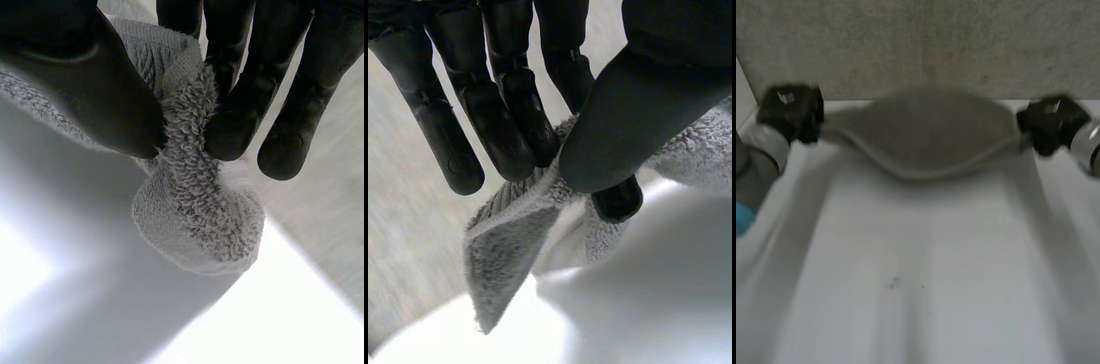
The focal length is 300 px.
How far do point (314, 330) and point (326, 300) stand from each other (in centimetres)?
10.2

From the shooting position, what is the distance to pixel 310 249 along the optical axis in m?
0.565

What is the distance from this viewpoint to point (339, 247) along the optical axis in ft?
1.762

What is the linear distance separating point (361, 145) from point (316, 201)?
0.123 meters

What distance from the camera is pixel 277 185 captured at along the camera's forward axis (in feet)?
1.908

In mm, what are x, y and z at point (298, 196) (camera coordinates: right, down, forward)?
(221, 28, 564)

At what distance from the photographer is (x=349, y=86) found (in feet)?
1.620

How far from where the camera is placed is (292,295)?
446 mm

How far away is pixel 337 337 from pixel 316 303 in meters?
0.053

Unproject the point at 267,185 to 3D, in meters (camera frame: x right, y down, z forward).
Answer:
(0.170, 0.007, 0.593)

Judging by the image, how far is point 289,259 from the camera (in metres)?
0.522

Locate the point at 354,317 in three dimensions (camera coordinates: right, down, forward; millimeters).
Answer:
(306, 240, 522)

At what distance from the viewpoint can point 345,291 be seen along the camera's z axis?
54.2 cm

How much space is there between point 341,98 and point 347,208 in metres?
0.192

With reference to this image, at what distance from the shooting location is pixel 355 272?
52.9cm

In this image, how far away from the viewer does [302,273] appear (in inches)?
20.25

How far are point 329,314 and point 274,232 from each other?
161 mm

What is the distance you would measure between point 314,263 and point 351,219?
0.110 meters
